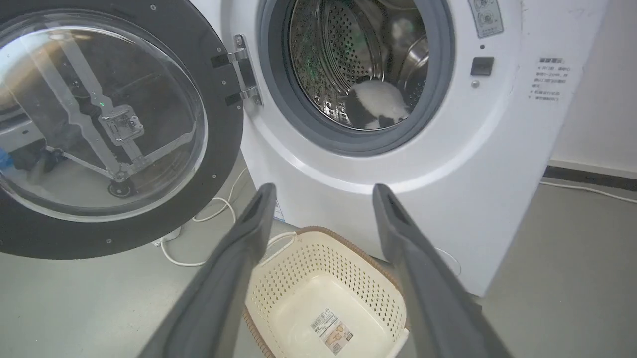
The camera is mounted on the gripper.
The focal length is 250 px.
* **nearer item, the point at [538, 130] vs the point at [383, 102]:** point at [538, 130]
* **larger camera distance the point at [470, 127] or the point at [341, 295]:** point at [341, 295]
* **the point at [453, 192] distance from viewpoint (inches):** 15
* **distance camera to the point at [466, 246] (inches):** 17
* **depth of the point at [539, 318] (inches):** 19
